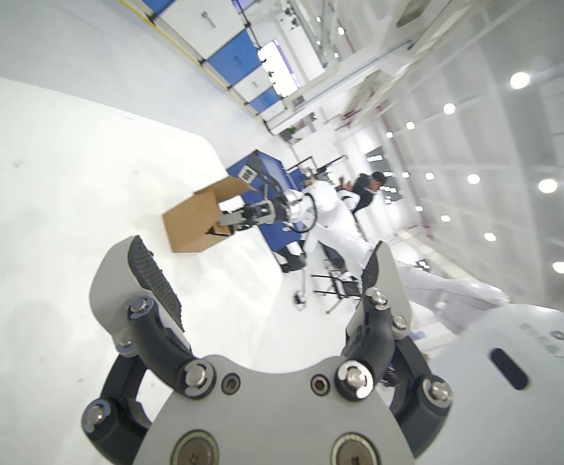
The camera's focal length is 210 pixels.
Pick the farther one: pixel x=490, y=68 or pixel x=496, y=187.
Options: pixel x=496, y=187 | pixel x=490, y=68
pixel x=496, y=187
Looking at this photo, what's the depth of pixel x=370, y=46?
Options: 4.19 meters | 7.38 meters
4.19 meters
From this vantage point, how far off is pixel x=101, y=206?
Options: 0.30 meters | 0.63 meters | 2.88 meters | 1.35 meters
0.30 meters
